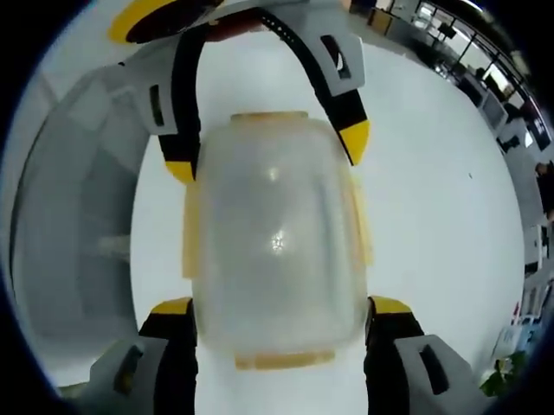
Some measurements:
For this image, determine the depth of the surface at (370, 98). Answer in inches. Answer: 9.7
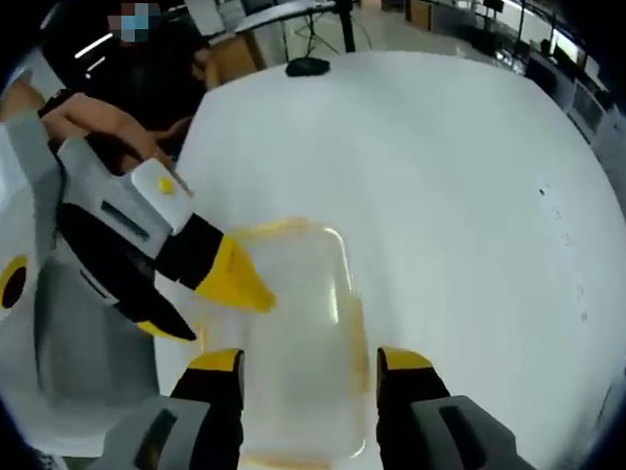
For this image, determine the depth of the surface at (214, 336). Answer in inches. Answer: 8.0
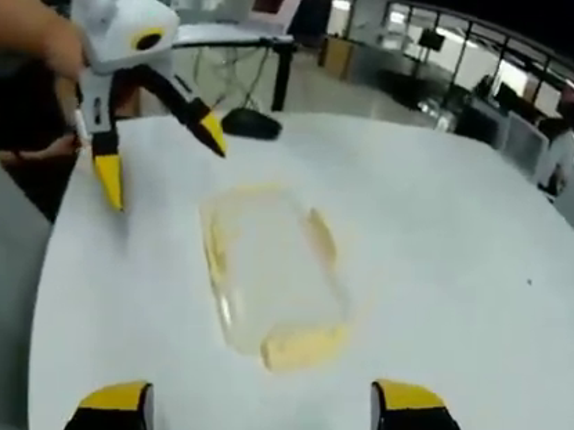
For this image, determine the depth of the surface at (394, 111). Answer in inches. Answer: 143.7
